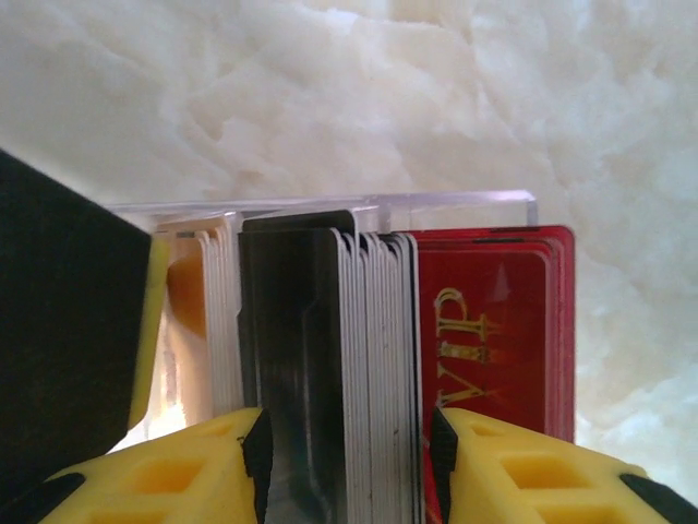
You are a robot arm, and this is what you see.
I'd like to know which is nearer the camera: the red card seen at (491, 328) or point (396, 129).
the red card seen at (491, 328)
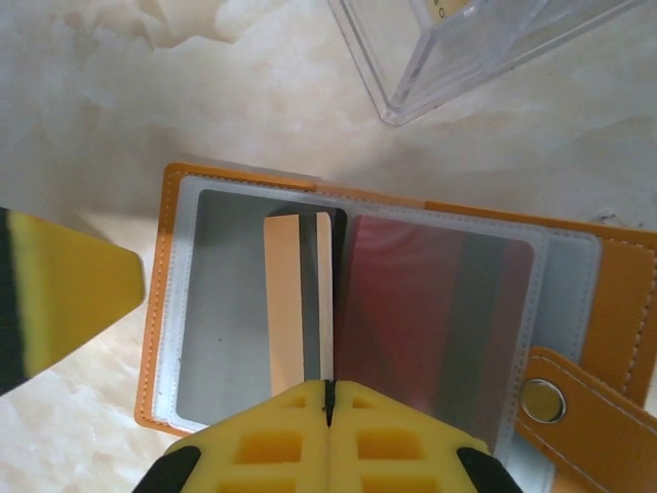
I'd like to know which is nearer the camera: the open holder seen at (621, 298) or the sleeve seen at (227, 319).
the open holder
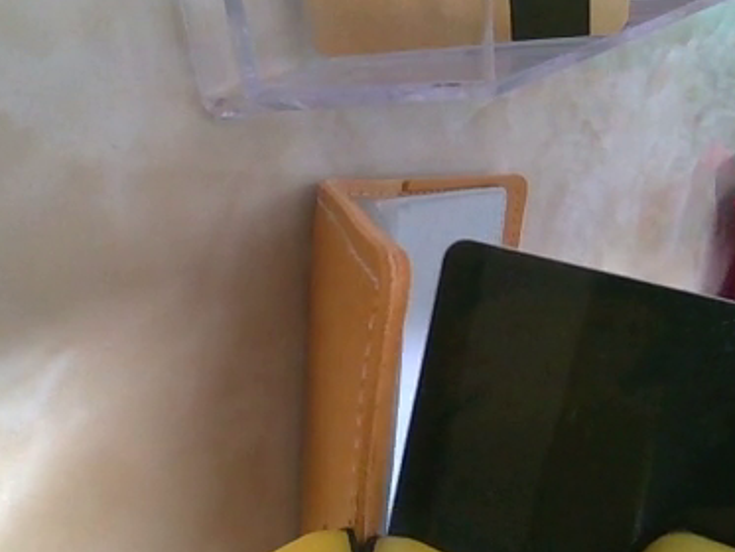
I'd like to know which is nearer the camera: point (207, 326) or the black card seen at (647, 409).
the black card seen at (647, 409)
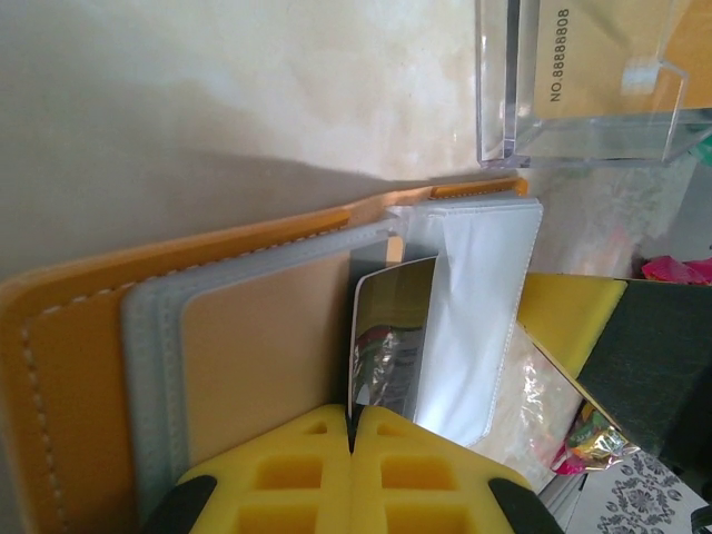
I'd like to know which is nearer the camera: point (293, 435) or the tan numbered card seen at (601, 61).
point (293, 435)
